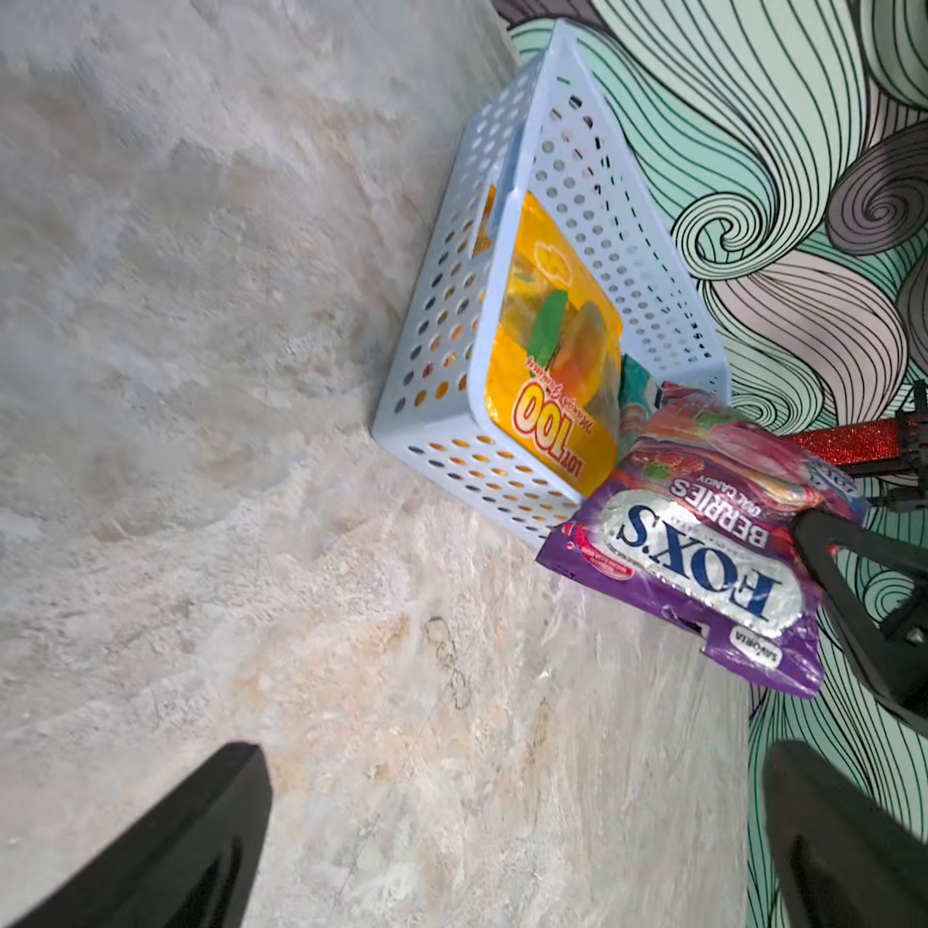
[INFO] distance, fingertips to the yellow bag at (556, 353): 24 cm
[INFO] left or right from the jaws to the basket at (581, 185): right
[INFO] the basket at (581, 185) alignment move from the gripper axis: right: 5 cm and up: 9 cm
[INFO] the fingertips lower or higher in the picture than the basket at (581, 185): lower
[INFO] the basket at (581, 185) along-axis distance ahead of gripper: 38 cm
